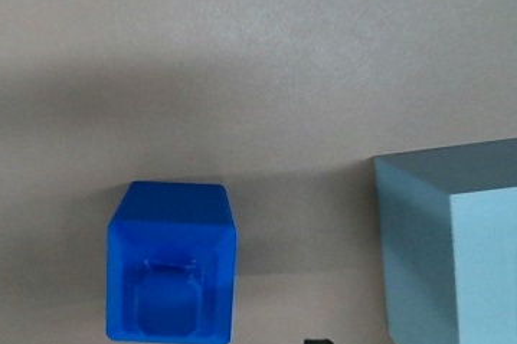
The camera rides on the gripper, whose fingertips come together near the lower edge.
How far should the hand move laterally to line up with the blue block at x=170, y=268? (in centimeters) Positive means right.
0.7
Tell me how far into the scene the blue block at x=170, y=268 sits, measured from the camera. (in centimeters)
19.2
